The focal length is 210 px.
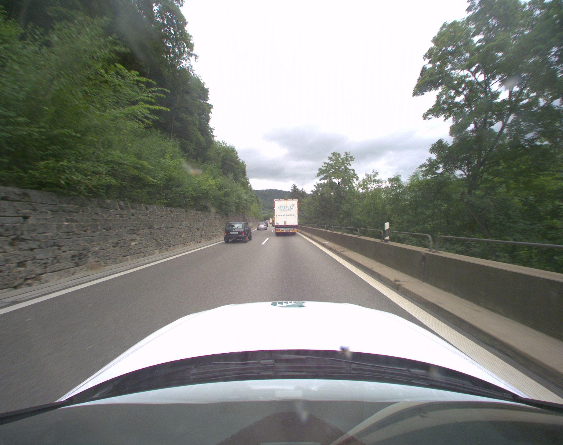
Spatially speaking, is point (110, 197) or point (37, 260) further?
point (110, 197)

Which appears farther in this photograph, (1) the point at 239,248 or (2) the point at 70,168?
(1) the point at 239,248

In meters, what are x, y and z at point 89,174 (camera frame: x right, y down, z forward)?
(-6.17, -1.44, 6.62)

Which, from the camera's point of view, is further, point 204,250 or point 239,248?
point 239,248

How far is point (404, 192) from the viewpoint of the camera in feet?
51.9

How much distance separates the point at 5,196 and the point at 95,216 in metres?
2.30

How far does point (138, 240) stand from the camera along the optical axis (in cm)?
896

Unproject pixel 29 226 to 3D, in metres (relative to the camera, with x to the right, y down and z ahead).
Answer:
(-6.44, 0.12, 5.29)

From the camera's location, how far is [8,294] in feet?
14.7

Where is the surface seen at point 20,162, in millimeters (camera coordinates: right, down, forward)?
(-6916, -1512, 5490)

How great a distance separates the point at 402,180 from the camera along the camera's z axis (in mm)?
15816

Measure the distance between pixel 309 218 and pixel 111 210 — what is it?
169ft

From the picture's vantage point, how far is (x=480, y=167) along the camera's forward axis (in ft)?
36.1

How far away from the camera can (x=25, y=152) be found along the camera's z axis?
17.9ft

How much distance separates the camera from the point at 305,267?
23.2 ft

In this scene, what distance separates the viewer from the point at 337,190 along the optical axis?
31.2 metres

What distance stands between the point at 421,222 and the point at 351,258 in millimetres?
11101

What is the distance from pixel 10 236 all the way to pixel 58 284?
146cm

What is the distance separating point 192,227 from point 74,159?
28.3 feet

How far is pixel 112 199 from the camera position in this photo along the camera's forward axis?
8345 mm

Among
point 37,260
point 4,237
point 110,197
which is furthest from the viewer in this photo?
point 110,197

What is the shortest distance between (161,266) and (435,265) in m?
8.39

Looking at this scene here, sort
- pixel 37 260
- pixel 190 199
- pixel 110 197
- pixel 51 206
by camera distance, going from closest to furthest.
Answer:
1. pixel 37 260
2. pixel 51 206
3. pixel 110 197
4. pixel 190 199
